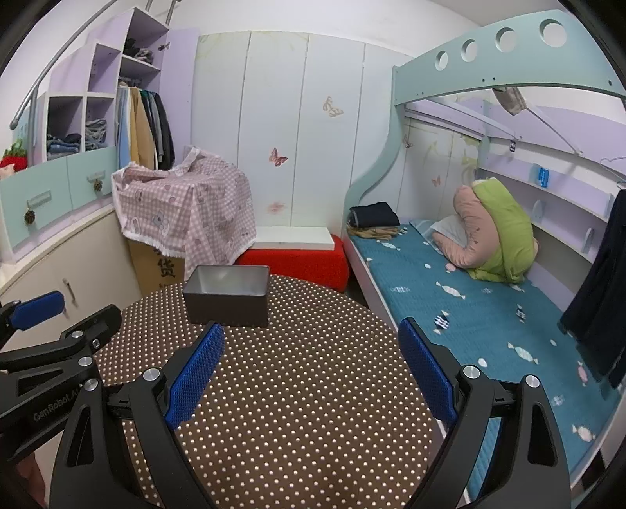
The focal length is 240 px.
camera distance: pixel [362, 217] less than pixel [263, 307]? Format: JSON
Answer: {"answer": false}
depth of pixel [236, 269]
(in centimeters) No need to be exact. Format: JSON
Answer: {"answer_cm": 44}
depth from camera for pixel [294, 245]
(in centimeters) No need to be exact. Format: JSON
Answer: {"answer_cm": 153}
